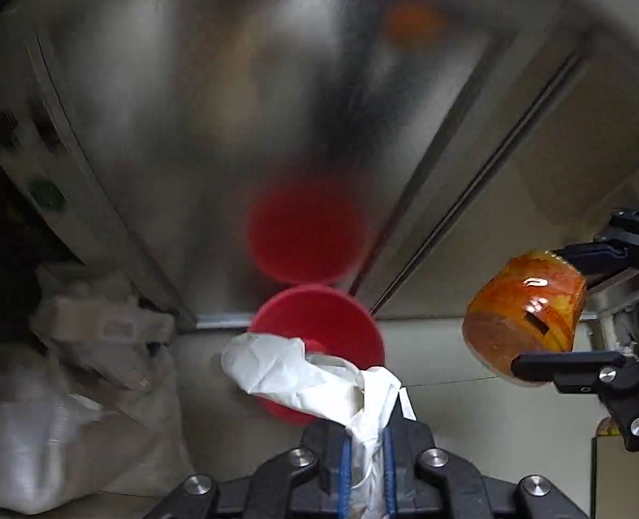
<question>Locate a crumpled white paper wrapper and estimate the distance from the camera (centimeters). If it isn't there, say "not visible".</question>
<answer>307,376, 11.5 centimeters</answer>
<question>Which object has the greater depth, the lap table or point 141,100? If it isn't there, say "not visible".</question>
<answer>not visible</answer>
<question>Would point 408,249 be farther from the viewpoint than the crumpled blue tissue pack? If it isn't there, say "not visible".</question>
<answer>not visible</answer>
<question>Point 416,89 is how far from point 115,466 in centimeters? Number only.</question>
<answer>57.9</answer>
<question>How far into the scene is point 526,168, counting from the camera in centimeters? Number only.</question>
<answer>27.4</answer>
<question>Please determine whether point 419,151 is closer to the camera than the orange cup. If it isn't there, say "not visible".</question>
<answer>no</answer>
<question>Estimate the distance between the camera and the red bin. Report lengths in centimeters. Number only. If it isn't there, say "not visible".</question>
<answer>64.1</answer>
